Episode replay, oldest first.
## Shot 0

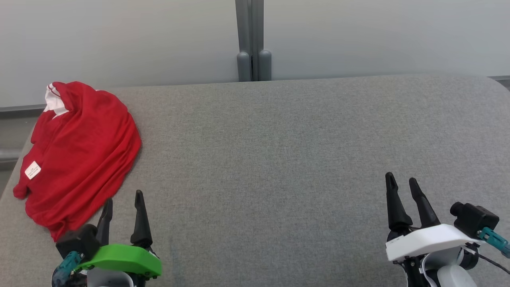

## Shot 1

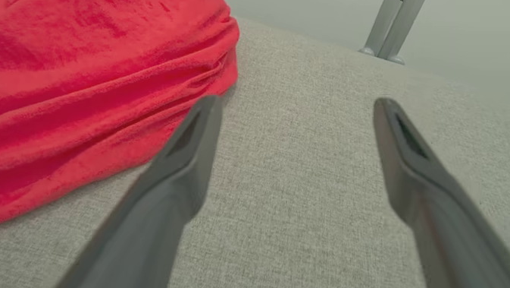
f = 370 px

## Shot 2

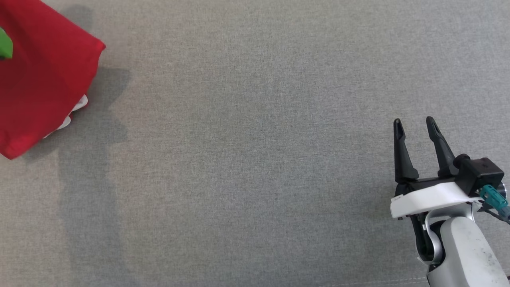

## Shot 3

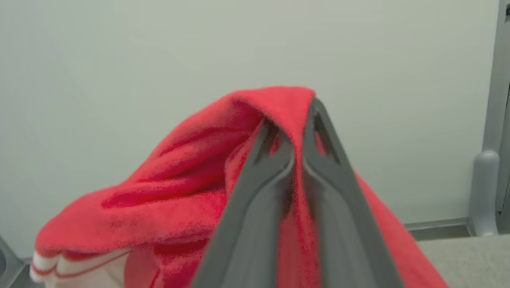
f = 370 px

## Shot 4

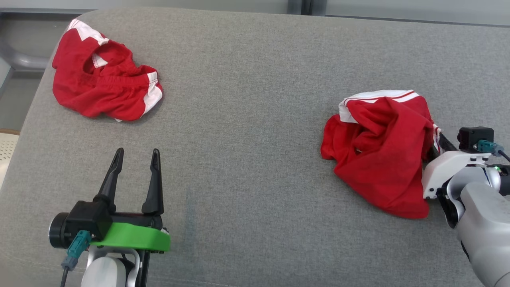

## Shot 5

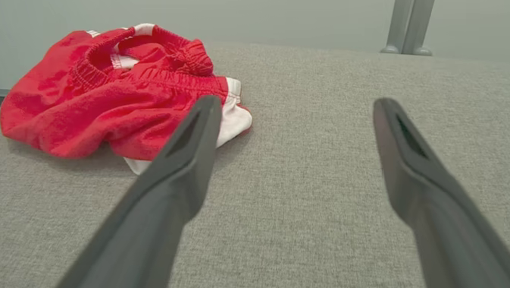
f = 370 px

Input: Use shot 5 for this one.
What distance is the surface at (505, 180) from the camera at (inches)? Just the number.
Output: 9.9
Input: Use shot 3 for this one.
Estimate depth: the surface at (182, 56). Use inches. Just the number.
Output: 21.0
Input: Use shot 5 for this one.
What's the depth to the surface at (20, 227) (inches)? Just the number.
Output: 9.5
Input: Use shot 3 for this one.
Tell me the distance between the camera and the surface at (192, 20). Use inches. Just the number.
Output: 19.7
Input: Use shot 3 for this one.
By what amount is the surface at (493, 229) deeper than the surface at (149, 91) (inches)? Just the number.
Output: 3.5
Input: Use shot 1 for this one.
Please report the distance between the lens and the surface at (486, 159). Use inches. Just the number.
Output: 12.6
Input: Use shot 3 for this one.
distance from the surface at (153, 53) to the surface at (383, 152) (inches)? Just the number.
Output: 15.4
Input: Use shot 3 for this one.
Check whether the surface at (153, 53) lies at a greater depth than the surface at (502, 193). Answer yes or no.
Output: no
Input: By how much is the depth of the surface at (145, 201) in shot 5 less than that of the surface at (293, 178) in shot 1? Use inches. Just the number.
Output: 7.3
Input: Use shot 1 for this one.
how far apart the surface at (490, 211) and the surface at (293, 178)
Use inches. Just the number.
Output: 6.0
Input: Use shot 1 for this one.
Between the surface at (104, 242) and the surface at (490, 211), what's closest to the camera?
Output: surface at (104, 242)
